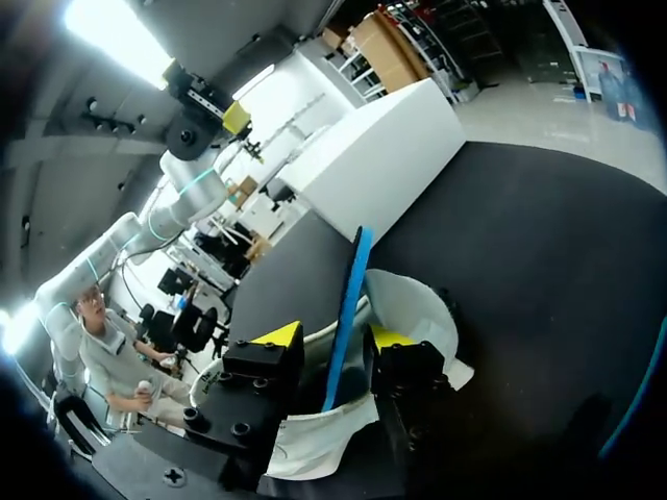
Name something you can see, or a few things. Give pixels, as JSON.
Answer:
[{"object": "insole", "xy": [344, 302]}]

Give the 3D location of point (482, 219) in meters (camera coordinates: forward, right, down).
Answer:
(0.228, 0.181, -0.033)

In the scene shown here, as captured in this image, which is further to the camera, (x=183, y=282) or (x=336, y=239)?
(x=183, y=282)

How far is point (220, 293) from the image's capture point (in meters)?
1.91

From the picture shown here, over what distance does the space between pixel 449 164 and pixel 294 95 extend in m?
4.80

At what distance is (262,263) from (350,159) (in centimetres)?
50.5

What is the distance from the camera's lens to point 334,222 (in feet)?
1.01

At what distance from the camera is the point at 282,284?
483mm

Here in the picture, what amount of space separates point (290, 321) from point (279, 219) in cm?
357.8

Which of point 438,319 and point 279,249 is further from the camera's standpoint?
point 279,249

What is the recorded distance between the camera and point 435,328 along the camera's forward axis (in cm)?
11.5

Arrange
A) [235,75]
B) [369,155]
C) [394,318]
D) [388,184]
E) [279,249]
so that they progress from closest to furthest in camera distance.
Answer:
1. [394,318]
2. [369,155]
3. [388,184]
4. [279,249]
5. [235,75]

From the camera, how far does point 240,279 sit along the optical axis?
2.29 meters

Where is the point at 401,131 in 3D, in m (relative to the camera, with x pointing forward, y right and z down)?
(0.290, 0.100, -0.171)

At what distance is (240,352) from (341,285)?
0.880ft

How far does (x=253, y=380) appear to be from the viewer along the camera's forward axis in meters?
0.07

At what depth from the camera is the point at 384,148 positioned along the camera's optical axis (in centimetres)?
29.0

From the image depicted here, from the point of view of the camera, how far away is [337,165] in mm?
278
